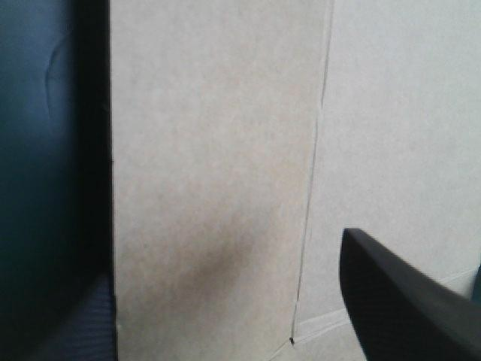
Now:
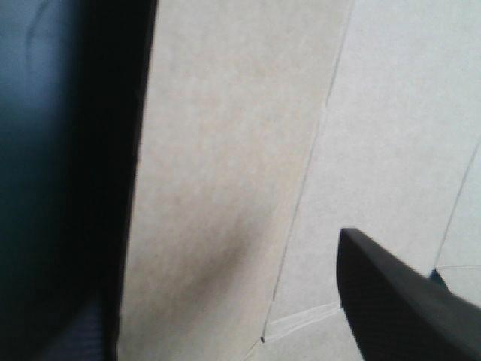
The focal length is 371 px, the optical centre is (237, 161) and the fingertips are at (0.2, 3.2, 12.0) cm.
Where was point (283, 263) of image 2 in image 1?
[303, 263]
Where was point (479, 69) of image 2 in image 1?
out of view
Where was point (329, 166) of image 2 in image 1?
[336, 164]
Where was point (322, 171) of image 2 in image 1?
[329, 170]
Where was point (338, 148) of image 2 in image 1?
[343, 146]
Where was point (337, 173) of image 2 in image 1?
[347, 171]
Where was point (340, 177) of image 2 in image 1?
[350, 175]
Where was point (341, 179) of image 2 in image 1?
[352, 176]
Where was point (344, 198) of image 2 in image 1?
[359, 196]
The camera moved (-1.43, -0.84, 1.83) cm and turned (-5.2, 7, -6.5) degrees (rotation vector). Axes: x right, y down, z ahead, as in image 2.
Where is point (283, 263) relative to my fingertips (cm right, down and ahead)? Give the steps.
In image 1: (303, 263)
Lens distortion: small
With the camera's turn undone = (303, 263) rotated by (5.2, -7, 6.5) degrees = (247, 231)
Shift in x = 247 − 283 = -36 px
Pixels from centre = 247 − 237 = 10 px
Depth = (focal length × move right − pixels from centre × move ahead) ÷ shift = (371 × (-1.43) − 10 × 1.83) ÷ (-36) = (-530.53 − 18.3) ÷ (-36) = -548.83 ÷ (-36) = 15.2 cm
Right of the camera = (x − centre x) × depth ÷ focal length = (283 − 237) × 15.2 ÷ 371 = 1.9 cm
Down from the camera = (y − centre y) × depth ÷ focal length = (263 − 161) × 15.2 ÷ 371 = 4.2 cm
From the fingertips = (right, down, depth) − fingertips = (1.9, 4.2, 15.2) − (0.2, 3.2, 12.0) = (1.7, 1.0, 3.2) cm
Would the fingertips close on that exact spot? no
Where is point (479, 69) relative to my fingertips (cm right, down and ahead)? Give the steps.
In image 1: out of view, so can't triangulate
Estimated depth ≈ 20.8 cm
Right of the camera ≈ 13.4 cm
Down from the camera ≈ -5.1 cm
From the fingertips = (right, down, depth) − fingertips = (13.4, -5.1, 20.8) − (0.2, 3.2, 12.0) = (13.2, -8.3, 8.8) cm
Would the fingertips close on that exact spot? no
